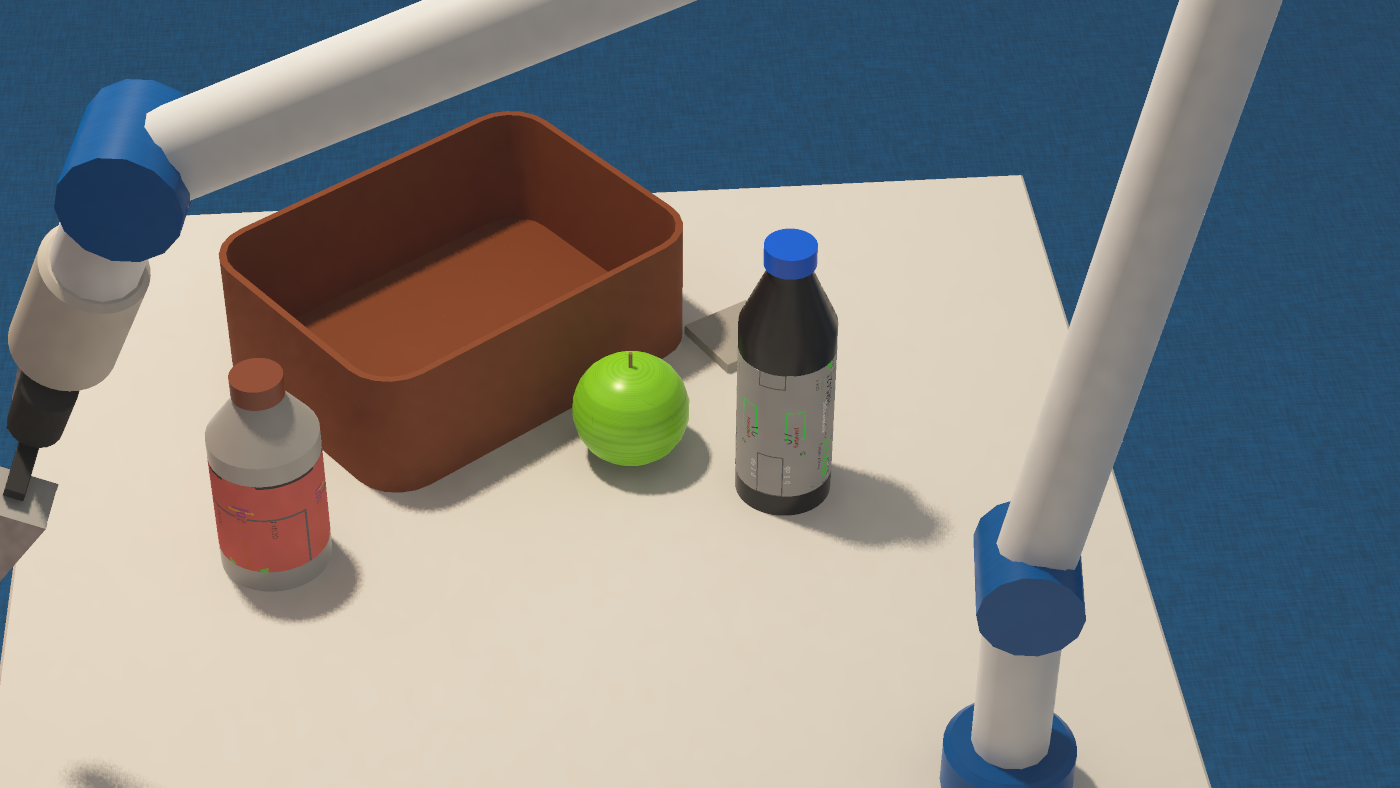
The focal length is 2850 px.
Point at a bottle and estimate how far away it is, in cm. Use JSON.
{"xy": [786, 381], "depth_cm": 160.5}
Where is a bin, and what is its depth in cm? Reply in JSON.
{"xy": [449, 284], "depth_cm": 183.3}
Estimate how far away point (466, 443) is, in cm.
169.3
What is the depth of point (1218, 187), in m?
3.261
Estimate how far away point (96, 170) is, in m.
1.159
